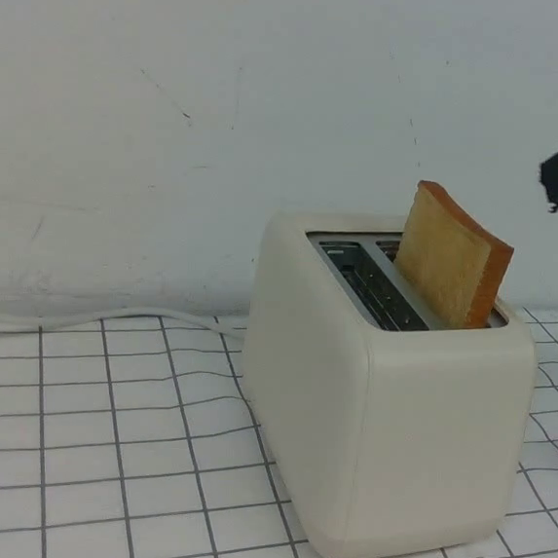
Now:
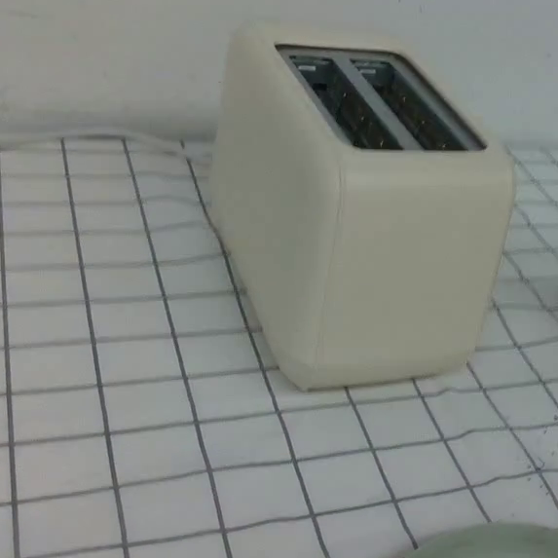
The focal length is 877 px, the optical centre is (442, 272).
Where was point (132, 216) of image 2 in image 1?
[167, 392]
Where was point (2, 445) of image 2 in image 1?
out of view
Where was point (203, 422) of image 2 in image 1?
out of view
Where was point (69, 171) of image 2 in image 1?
[108, 351]
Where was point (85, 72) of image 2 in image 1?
[126, 255]
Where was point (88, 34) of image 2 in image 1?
[130, 221]
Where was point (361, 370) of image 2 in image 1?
[391, 542]
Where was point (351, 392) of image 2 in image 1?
out of view
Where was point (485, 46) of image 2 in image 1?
[502, 215]
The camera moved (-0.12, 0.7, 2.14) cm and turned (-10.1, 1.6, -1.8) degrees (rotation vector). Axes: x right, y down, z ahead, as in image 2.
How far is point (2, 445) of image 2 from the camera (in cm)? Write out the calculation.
Match in image 1: out of view, so can't triangulate
Estimated depth ≈ 47.4 cm
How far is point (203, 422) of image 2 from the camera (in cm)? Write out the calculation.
Match in image 1: out of view, so can't triangulate
Estimated depth ≈ 52.2 cm
